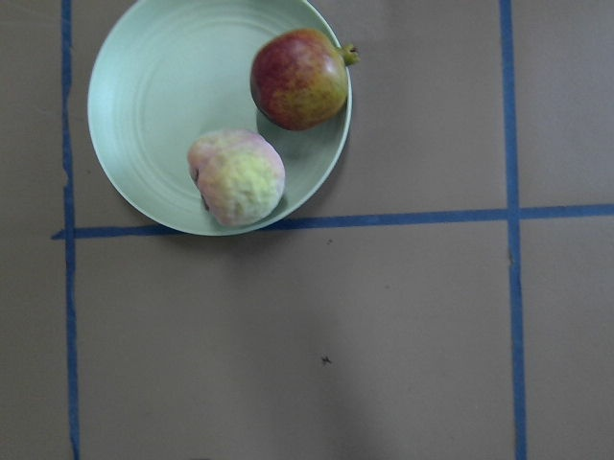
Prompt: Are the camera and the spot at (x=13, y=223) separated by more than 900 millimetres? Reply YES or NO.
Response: NO

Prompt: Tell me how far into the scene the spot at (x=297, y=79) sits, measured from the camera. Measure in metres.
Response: 0.325 metres

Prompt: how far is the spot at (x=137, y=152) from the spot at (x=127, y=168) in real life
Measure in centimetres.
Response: 1.8 centimetres

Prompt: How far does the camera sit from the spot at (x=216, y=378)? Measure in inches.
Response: 16.0 inches

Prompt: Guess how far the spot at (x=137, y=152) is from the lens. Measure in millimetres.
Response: 401 millimetres

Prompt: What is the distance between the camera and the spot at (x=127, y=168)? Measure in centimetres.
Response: 39.3 centimetres

